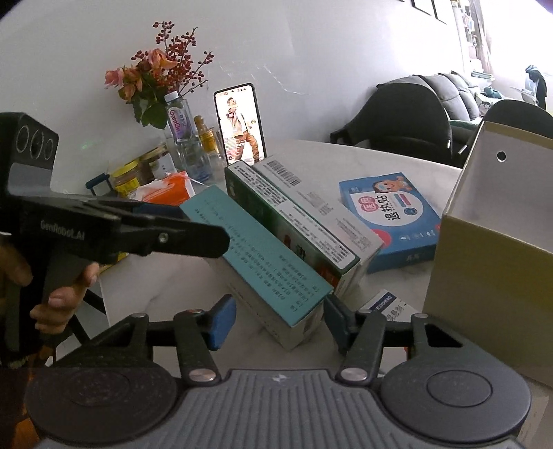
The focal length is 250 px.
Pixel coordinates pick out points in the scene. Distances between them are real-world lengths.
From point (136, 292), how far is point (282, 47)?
0.91m

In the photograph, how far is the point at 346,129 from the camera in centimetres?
106.4

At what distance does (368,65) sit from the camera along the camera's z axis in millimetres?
1069

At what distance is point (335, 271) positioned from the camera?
6.57 inches

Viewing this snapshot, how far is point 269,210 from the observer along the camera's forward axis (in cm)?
20.1

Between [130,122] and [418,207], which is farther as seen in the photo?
[130,122]

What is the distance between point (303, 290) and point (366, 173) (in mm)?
345

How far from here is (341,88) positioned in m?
1.01

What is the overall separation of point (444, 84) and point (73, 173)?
2.29 meters

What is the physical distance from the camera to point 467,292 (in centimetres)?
13.4

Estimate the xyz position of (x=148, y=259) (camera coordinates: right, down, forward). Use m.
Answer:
(-0.211, 0.032, 0.380)

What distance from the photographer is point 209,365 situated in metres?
0.06

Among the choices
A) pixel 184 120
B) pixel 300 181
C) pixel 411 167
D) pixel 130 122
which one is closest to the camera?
pixel 300 181

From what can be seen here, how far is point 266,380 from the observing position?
5.3cm

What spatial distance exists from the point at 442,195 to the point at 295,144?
16.78 inches

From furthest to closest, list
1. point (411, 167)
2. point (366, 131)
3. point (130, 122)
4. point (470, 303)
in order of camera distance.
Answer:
point (366, 131)
point (130, 122)
point (411, 167)
point (470, 303)

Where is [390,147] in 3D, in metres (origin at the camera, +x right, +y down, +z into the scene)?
(0.531, -0.440, 1.107)

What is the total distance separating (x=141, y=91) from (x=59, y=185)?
33.4 cm

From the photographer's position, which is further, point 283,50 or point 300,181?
point 283,50

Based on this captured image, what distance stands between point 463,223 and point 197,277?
0.963 feet

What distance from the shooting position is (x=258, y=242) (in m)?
0.19

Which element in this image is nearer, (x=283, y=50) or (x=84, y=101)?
(x=84, y=101)

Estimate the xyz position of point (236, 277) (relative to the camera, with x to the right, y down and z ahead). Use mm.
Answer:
(-31, 28, 186)
